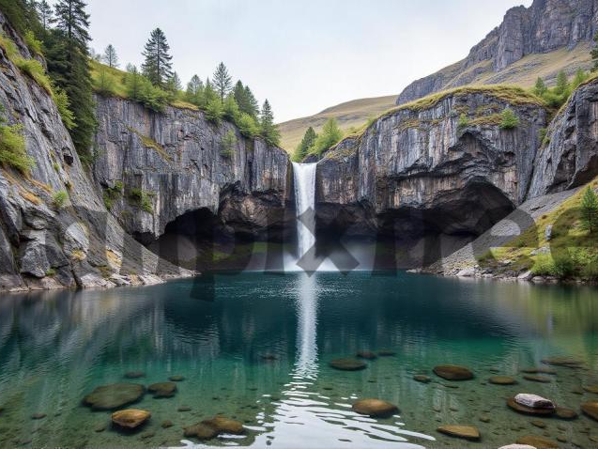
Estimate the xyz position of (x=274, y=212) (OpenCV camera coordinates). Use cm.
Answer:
(-520, -241, 7821)

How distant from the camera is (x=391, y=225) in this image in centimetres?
8070

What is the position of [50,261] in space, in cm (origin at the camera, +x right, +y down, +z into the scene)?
(-2319, 345, 3425)

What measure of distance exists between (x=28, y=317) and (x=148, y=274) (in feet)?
90.5

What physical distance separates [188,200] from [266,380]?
179 ft

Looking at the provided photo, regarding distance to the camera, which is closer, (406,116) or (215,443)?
(215,443)

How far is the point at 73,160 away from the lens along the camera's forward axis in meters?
45.4

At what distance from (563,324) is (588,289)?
20.4 metres

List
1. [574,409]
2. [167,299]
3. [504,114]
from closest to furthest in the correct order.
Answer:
[574,409]
[167,299]
[504,114]

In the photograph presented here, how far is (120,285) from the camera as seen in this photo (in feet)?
132

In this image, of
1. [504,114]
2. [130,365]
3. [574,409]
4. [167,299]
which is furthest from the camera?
[504,114]

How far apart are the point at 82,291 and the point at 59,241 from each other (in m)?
5.76

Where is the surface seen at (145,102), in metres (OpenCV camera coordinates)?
(-25.14, -19.89, 61.03)

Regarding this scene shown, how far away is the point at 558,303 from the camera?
93.0 ft

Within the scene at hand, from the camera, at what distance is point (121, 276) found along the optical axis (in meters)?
41.6

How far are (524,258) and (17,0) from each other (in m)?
75.0

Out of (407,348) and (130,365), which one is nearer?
(130,365)

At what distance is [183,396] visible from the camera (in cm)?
1040

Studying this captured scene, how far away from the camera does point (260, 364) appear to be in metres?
13.8

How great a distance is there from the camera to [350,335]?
18.9 m

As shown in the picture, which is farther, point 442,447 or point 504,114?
point 504,114

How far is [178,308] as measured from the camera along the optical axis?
26617mm

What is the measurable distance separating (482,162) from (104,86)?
63.5 meters
